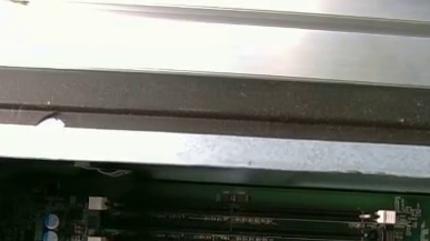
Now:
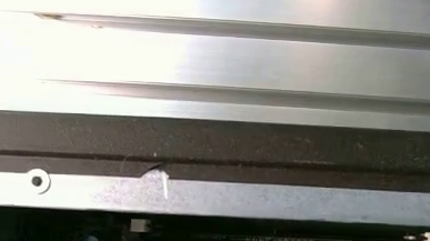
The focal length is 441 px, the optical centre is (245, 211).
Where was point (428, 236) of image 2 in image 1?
[381, 214]
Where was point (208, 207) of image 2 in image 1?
[101, 153]
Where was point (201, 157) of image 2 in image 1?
[94, 105]
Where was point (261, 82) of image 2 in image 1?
[222, 66]
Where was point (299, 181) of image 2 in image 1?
[187, 129]
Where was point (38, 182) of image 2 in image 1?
out of view
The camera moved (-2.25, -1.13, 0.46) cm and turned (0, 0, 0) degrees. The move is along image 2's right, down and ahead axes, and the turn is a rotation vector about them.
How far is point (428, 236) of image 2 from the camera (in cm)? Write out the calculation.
Same point in image 1: (381, 214)
Lens distortion: small
Without the rotation = (381, 214) rotated by (0, 0, 0) degrees = (381, 214)
Disparity in x = 381 - 428 = -47 px
Pixels from centre = 381 - 245 = 136 px
Depth = (focal length × move right - pixels from centre × move ahead) / disparity = (441 × (-2.25) - 136 × 0.46) / (-47) = (-992.25 - 62.56) / (-47) = -1054.81 / (-47) = 22.4 cm
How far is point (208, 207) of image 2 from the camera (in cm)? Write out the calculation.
Same point in image 1: (101, 153)
Lens distortion: small
Without the rotation = (101, 153) rotated by (0, 0, 0) degrees = (101, 153)
Disparity in x = 101 - 208 = -107 px
Pixels from centre = 101 - 245 = -144 px
Depth = (focal length × move right - pixels from centre × move ahead) / disparity = (441 × (-2.25) - (-144) × 0.46) / (-107) = (-992.25 - (-66.24)) / (-107) = -926.01 / (-107) = 8.7 cm
